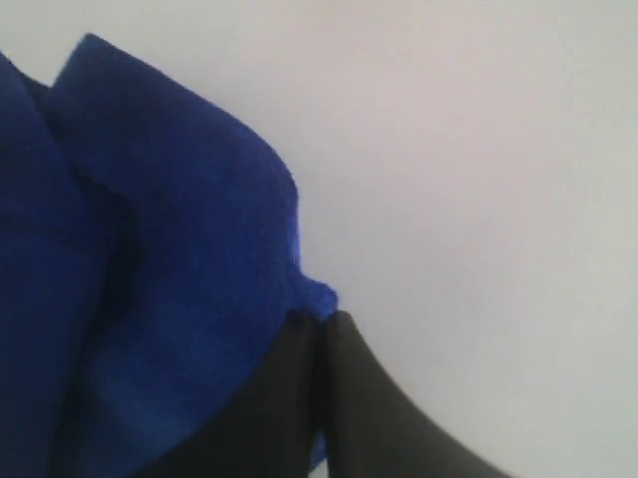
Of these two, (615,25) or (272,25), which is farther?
(272,25)

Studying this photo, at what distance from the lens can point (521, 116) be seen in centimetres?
23.4

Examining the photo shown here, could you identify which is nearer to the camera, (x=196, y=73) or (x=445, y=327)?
(x=445, y=327)

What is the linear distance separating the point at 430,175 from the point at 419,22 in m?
0.081

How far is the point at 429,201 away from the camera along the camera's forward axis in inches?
9.49

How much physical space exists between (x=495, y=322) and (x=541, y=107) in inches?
4.04

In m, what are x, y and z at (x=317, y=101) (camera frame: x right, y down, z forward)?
(0.000, -0.062, 0.264)

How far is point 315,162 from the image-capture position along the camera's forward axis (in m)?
0.260

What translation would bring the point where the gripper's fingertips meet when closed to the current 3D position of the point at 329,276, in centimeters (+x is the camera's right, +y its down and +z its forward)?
(0.6, -0.2, 12.8)

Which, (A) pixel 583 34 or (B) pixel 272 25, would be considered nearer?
(A) pixel 583 34

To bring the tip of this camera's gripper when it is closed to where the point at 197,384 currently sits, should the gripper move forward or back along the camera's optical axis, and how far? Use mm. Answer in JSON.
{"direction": "forward", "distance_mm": 46}

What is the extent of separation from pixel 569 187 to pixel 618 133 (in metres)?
0.031

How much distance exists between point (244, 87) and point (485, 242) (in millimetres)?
154

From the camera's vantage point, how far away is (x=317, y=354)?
0.331 feet

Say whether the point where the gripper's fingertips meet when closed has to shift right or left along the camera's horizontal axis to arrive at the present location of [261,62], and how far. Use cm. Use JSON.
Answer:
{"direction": "left", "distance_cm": 3.1}

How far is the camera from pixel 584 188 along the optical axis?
8.79 inches

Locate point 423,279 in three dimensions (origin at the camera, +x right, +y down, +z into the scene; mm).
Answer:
(51, 30, 237)

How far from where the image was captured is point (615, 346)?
21.3 cm

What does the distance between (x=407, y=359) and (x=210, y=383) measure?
0.344ft

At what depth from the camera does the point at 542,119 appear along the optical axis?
231mm

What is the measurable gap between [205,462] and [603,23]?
0.253 meters

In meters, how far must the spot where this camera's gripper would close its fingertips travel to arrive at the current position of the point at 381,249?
0.129

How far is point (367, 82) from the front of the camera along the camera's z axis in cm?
25.8

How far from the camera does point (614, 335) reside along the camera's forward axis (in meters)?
0.213

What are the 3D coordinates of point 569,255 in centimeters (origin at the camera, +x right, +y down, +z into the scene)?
(11.3, 1.7, 22.2)
